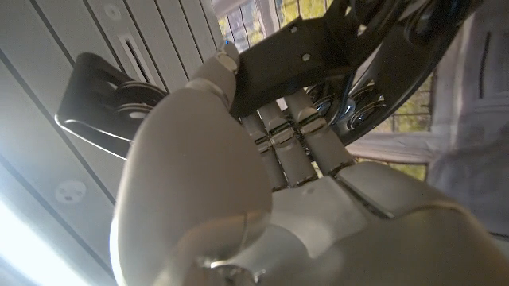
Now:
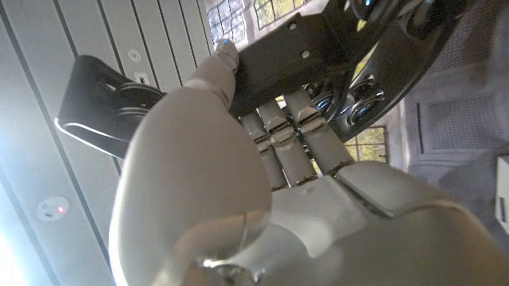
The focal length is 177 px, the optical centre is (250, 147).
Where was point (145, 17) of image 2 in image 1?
out of view
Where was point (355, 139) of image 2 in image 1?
hidden
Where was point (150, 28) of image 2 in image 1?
out of view
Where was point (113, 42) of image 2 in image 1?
out of view
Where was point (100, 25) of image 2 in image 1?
out of view
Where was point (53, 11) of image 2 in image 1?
out of view
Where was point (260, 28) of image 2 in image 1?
out of view
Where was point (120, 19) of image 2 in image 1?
out of view
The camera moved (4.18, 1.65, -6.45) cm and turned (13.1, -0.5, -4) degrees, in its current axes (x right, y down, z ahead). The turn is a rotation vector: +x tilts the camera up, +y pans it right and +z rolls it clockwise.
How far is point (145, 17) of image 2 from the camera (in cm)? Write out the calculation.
Same point in image 1: out of view, so can't triangulate
Depth by eye ≈ 127.7 cm
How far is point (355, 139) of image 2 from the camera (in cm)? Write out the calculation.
Same point in image 1: hidden, so can't triangulate
Depth by eye ≈ 55.5 cm
